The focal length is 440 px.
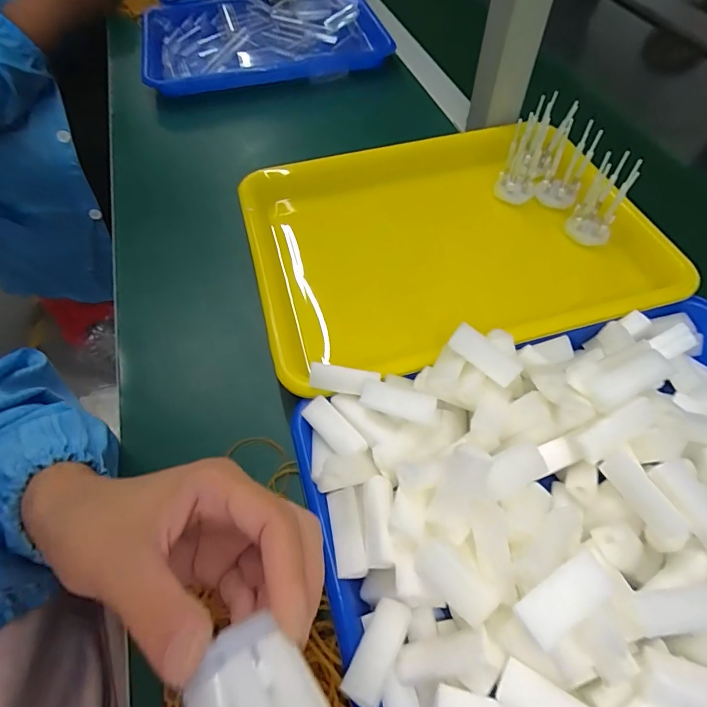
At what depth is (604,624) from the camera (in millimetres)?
195

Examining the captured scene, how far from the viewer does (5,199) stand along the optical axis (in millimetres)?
814

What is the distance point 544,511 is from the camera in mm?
244

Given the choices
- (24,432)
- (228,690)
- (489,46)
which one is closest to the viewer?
(228,690)

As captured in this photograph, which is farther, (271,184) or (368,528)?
(271,184)

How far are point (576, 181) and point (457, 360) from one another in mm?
256

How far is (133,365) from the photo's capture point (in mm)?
1081

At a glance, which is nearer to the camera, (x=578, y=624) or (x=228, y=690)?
(x=228, y=690)

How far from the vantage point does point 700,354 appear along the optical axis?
1.096 ft

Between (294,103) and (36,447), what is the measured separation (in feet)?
1.723

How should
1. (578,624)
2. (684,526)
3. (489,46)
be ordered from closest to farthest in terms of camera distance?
(578,624) → (684,526) → (489,46)

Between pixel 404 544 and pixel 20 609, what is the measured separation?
202 mm

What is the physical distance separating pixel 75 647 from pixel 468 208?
51.3 centimetres

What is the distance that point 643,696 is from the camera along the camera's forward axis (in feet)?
0.673

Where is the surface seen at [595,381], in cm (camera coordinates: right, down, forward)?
(14.5, 1.6, 26.0)

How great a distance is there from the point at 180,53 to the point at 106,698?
0.755 metres

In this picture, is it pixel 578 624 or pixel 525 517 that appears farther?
pixel 525 517

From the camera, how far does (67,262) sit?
3.077 ft

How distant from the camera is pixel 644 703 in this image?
20.4 centimetres

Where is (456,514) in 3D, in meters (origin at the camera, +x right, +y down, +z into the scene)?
(0.055, 0.084, 0.235)

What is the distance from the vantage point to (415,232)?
1.686 feet

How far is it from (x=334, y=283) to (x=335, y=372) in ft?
0.964

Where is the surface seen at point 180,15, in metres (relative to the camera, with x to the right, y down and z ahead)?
(-0.266, -0.524, 0.670)
